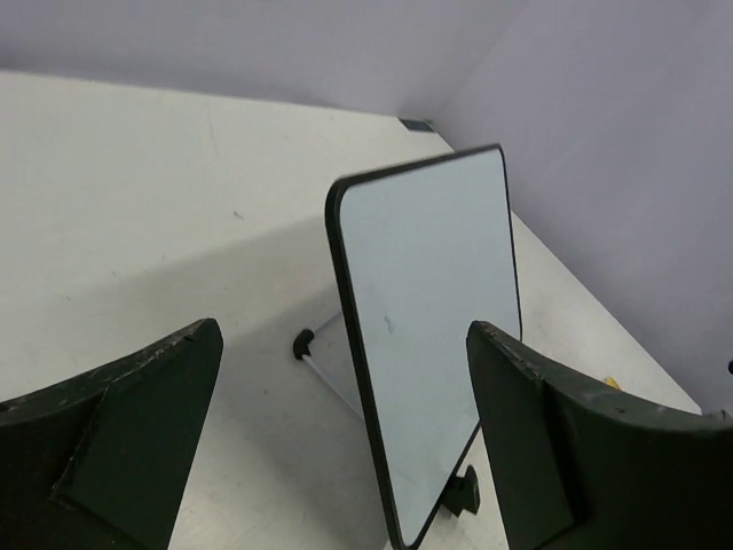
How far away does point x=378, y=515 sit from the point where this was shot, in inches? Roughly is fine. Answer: About 11 inches
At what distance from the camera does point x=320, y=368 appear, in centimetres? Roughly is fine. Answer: About 33 centimetres
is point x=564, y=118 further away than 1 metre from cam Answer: No
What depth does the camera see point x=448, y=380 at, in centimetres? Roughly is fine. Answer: About 30 centimetres
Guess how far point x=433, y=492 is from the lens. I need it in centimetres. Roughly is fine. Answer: About 28 centimetres
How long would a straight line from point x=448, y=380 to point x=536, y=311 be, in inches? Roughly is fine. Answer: About 14 inches
